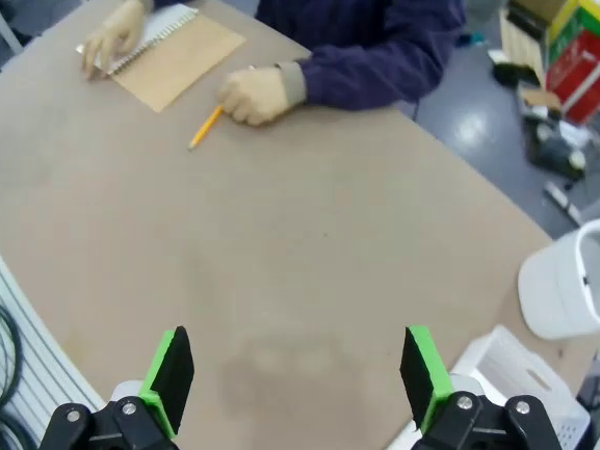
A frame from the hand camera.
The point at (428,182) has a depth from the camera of 528mm.
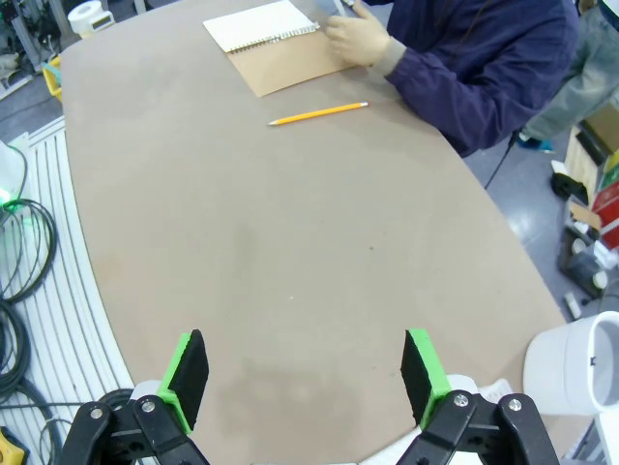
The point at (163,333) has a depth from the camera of 407mm.
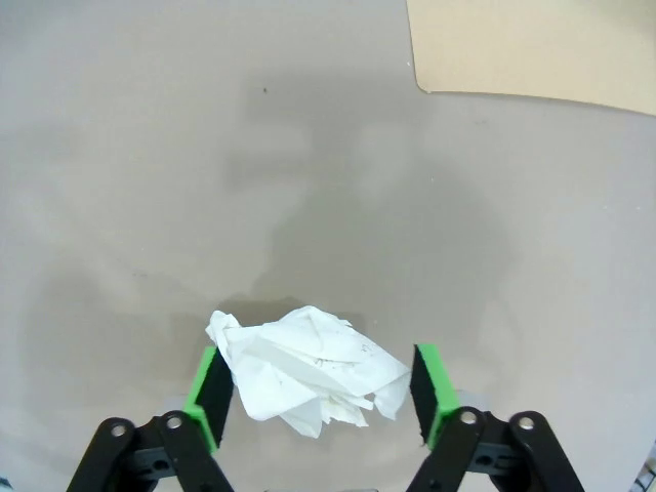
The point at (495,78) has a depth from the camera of 146mm.
